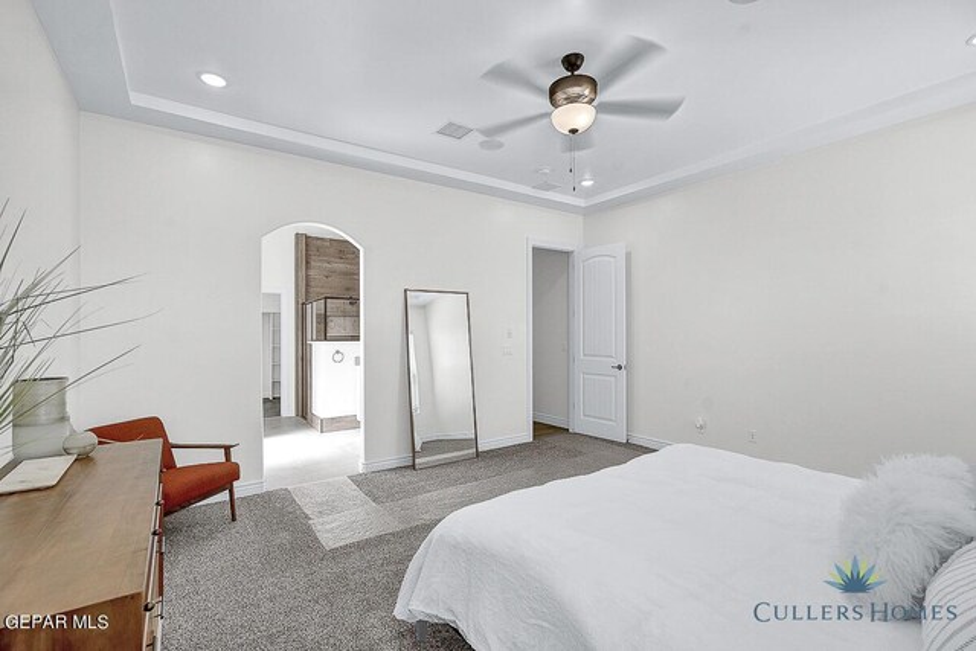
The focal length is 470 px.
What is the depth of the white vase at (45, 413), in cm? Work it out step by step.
Endpoints: (42, 377), (42, 457)
Real size: about 28.2 cm
Size in pixels = 457 - 377 = 80 px
Distance from the camera = focal length * real size / size in pixels = 470 * 28.2 / 80 = 165.7 cm
